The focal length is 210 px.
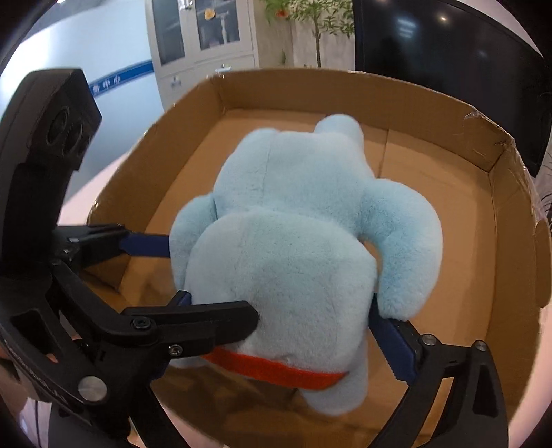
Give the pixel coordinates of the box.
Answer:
[510,241]

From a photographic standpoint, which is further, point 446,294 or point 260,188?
point 446,294

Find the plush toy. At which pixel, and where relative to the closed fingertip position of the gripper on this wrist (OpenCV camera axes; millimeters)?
(296,234), offset (8, -35, -36)

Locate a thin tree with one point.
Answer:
(317, 31)

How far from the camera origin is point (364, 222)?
0.329 ft

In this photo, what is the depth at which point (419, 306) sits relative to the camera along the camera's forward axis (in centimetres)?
7.4

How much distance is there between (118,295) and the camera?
17.6 cm

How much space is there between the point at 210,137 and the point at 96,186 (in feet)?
1.508

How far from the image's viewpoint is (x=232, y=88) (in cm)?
24.7

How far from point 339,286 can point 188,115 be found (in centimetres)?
26.9

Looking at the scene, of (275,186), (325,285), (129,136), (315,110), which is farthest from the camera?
(129,136)

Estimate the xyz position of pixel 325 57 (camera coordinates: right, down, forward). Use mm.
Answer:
(269, -955, 847)

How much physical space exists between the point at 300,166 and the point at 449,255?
161mm

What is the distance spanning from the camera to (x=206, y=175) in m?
0.236

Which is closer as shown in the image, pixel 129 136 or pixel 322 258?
pixel 322 258

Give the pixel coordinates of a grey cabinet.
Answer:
[204,45]

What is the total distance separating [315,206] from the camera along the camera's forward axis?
10.2cm

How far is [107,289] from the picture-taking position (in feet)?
0.541

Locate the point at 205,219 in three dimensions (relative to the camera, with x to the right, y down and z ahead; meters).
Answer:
(-0.041, -0.008, 0.119)

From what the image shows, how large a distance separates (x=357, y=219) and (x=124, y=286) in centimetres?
24.1

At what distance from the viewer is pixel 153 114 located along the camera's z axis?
1091 mm
